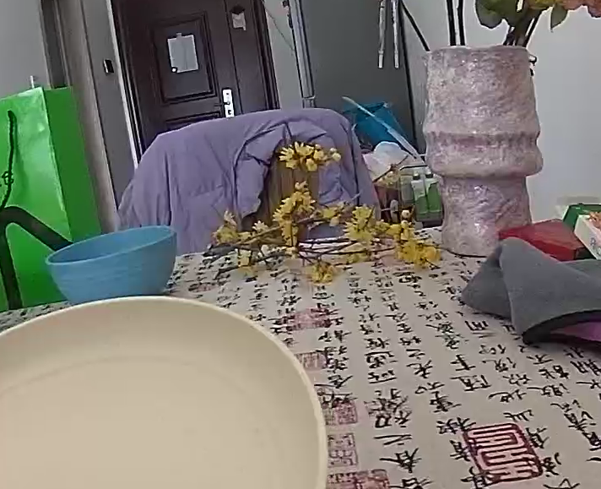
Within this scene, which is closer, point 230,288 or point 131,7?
point 230,288

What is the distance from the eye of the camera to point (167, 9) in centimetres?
483.4

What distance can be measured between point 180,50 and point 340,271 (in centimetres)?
462.9

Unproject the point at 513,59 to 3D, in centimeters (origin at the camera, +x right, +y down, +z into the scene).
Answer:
(23.0, -21.5, 65.0)

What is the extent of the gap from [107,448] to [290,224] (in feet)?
1.728

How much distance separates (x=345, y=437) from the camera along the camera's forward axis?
352 mm

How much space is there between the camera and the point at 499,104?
656 mm

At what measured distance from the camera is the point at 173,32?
487.7 centimetres

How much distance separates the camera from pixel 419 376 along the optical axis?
42.3cm

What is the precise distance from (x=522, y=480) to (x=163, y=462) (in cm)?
19.3

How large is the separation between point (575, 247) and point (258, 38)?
15.219ft

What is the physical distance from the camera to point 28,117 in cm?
71.1

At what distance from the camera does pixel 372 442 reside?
13.59 inches

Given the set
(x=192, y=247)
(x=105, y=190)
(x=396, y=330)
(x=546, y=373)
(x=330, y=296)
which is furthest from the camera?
(x=105, y=190)

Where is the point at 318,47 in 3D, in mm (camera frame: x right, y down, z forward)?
(99, -1044, 3194)

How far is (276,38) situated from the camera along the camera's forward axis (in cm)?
486.9

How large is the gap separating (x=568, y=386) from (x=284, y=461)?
0.281 metres

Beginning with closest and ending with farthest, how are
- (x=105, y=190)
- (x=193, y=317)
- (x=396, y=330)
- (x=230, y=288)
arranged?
(x=193, y=317) < (x=396, y=330) < (x=230, y=288) < (x=105, y=190)

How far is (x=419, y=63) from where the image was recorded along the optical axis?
9.722ft

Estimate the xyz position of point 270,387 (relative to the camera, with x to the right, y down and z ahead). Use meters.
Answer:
(-0.009, 0.044, 0.190)

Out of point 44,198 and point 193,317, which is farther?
point 44,198

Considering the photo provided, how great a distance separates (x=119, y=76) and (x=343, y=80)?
2401 mm

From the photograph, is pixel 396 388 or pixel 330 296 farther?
pixel 330 296
